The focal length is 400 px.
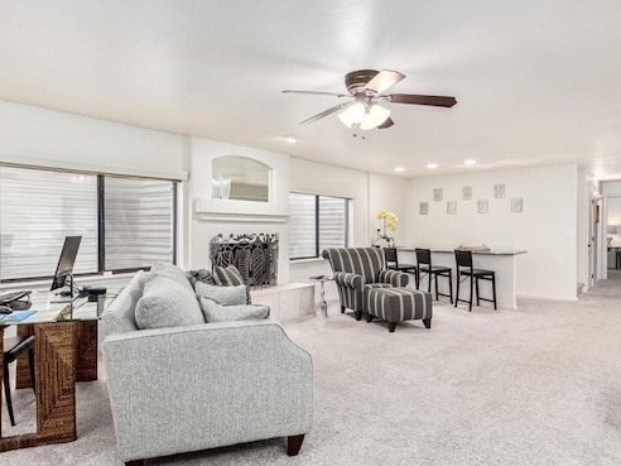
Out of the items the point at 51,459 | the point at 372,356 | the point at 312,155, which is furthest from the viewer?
the point at 312,155

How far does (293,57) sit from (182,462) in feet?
8.08

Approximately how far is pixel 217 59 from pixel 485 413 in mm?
2947

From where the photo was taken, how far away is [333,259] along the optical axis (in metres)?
5.54

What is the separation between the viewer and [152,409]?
1.93m

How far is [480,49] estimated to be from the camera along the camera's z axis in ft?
8.08

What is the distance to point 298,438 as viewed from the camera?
218 cm

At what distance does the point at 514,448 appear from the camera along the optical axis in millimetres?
2274

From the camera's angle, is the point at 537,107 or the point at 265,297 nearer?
the point at 537,107

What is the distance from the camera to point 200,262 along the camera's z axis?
4788 mm

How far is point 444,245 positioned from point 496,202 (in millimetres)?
1269

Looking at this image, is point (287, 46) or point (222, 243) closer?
point (287, 46)

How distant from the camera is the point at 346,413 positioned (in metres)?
2.67

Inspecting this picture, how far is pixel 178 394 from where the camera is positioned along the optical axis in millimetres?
1957

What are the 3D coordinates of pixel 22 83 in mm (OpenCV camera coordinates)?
(-2246, -1161, 3008)

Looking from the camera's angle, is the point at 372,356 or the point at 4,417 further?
the point at 372,356

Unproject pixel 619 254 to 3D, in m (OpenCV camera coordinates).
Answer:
(8.17, 0.56, 10.77)

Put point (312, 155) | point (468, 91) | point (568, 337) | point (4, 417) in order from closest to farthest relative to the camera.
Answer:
point (4, 417) < point (468, 91) < point (568, 337) < point (312, 155)

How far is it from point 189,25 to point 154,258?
3103 mm

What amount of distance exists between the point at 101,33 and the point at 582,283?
27.2 ft

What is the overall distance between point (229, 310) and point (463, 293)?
529 centimetres

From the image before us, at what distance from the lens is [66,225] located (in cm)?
396

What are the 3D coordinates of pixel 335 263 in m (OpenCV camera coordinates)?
(0.34, 0.42, 5.53)
